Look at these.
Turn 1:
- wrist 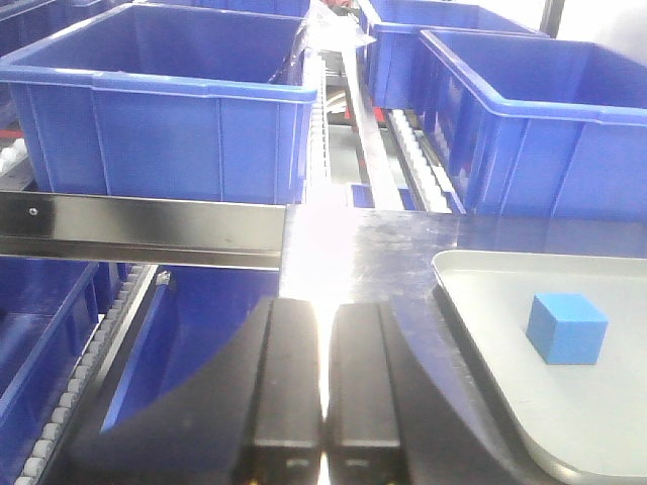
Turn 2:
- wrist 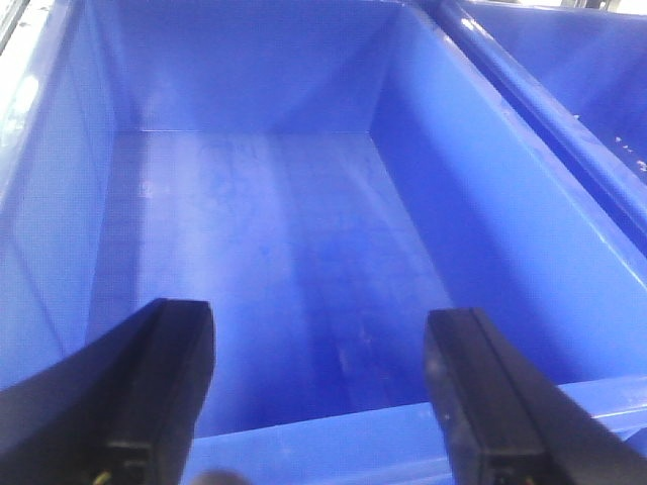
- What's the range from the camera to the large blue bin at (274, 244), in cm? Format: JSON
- {"value_cm": 47.4}
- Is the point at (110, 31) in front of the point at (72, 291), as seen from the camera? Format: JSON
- {"value": false}
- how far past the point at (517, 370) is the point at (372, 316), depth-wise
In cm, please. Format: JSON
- {"value_cm": 33.6}
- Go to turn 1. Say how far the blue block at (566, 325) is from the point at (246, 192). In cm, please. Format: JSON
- {"value_cm": 38.5}
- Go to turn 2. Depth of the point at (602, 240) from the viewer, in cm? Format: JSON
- {"value_cm": 28.7}
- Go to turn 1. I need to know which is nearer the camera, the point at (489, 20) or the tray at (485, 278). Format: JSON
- {"value": "tray at (485, 278)"}
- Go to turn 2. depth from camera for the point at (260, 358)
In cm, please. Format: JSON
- {"value_cm": 38.4}
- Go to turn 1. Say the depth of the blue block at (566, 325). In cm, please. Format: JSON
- {"value_cm": 33.3}
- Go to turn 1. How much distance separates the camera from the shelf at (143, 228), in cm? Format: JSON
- {"value_cm": 61.4}
